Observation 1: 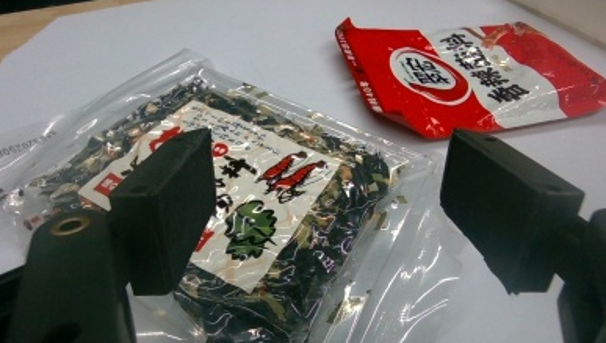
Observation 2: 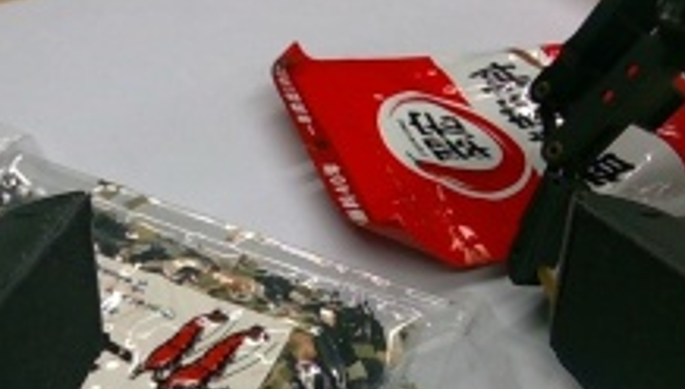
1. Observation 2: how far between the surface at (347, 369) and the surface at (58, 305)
Approximately 0.138 m
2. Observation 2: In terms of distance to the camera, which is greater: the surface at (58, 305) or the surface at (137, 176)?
The surface at (137, 176)
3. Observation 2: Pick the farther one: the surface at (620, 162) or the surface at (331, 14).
The surface at (331, 14)
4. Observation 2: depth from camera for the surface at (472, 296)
Approximately 0.259 m
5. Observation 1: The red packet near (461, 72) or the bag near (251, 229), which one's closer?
The bag
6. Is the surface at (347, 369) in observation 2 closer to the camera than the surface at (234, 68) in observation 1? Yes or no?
Yes
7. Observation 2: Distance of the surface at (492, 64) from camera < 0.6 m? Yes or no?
Yes
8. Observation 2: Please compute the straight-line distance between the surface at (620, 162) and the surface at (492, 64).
Approximately 0.099 m
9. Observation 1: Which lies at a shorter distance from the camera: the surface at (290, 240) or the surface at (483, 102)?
The surface at (290, 240)
